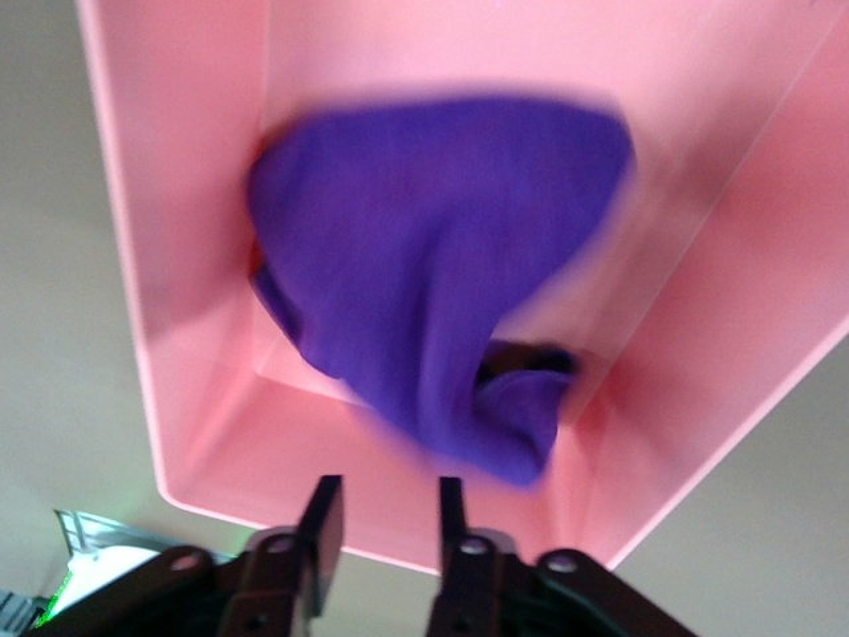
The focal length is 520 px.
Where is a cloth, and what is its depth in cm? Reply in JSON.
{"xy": [411, 222], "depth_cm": 24.4}
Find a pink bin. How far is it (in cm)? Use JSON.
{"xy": [709, 299], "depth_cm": 22.9}
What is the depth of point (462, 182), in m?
0.232
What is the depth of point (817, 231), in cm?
17.8
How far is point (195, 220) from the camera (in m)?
0.218
